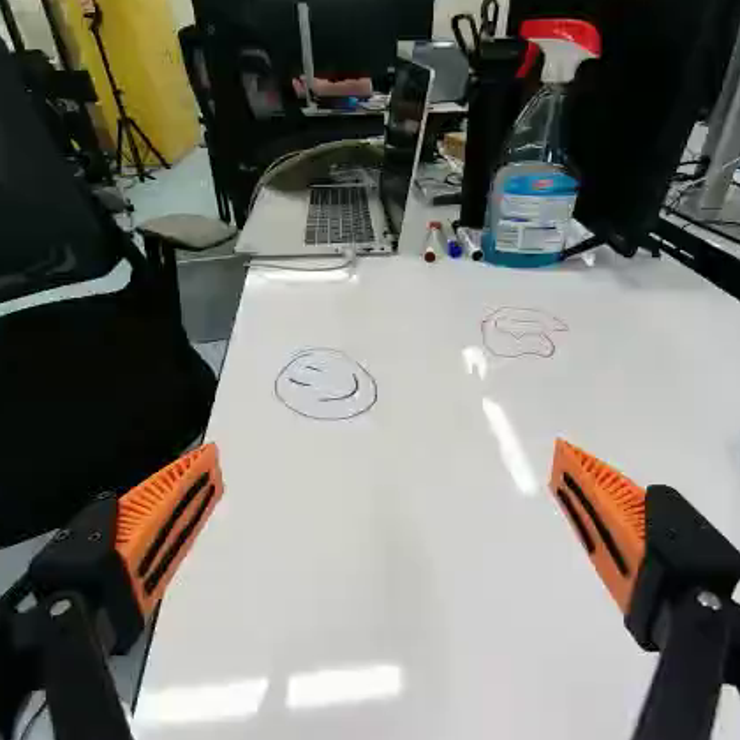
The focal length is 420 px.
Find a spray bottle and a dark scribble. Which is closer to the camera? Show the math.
Spray bottle: pixel (529, 214), depth ≈ 53.0 cm
Dark scribble: pixel (326, 383), depth ≈ 38.3 cm
Depths: 38.3 < 53.0
Closer: dark scribble
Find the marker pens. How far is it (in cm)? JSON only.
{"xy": [455, 245], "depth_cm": 59.9}
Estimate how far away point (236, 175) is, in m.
1.46
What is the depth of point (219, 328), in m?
1.57
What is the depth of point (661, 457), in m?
0.32
